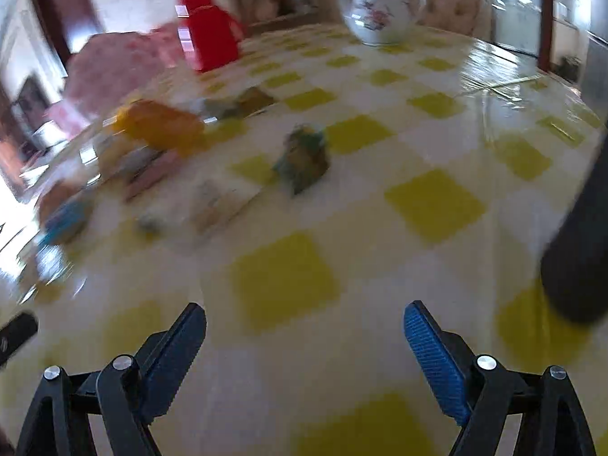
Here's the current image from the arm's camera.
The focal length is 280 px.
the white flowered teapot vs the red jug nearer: The white flowered teapot.
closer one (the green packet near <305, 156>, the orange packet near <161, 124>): The green packet.
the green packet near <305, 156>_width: 4.2 centimetres.
